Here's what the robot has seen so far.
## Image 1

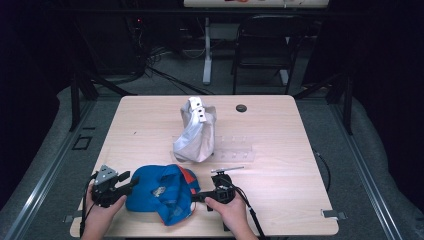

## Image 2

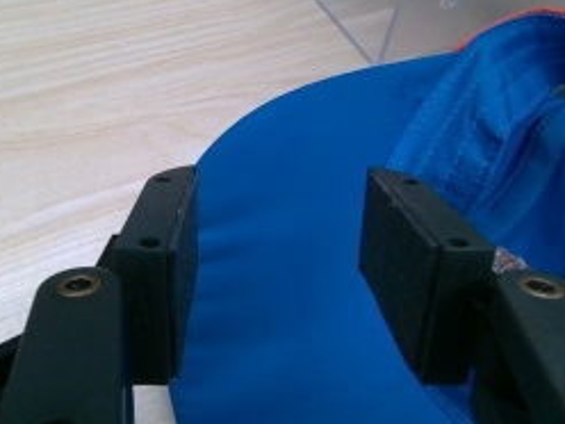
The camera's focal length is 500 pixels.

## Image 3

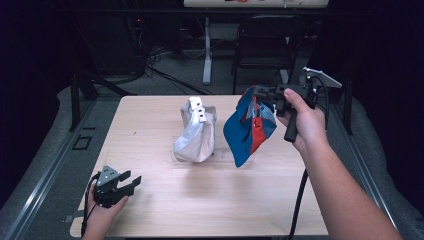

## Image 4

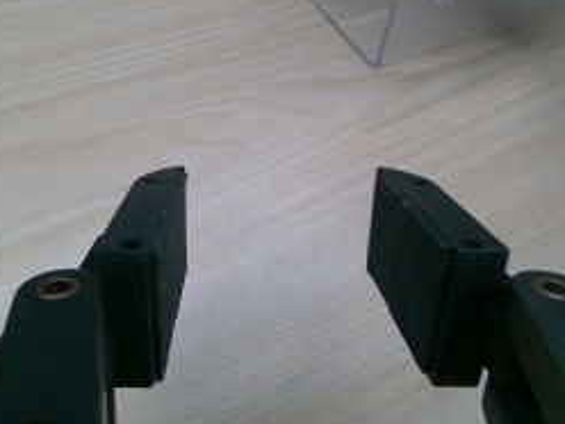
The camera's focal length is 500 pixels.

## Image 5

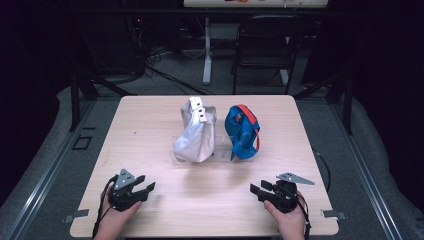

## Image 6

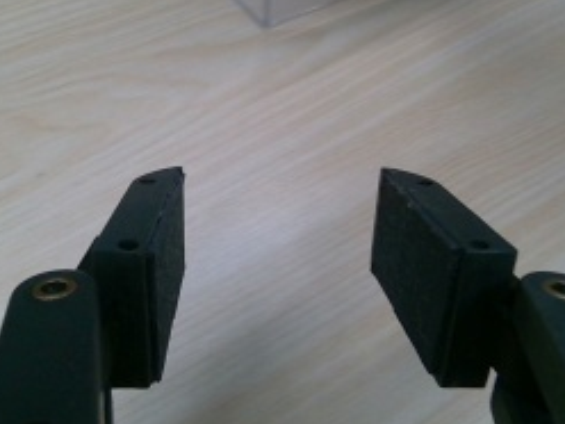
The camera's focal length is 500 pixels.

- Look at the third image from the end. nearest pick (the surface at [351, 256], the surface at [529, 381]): the surface at [529, 381]
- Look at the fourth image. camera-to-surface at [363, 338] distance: 0.156 metres
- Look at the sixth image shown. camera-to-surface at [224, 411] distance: 0.122 metres
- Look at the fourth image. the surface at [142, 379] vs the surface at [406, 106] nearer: the surface at [142, 379]
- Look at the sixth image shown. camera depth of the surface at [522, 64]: 0.201 metres
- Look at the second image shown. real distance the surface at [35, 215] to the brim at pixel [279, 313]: 0.093 metres
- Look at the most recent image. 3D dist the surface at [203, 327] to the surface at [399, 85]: 0.117 metres
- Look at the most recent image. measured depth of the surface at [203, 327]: 0.133 metres
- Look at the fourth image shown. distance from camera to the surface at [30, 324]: 0.063 metres
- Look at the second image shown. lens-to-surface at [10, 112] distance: 0.193 metres
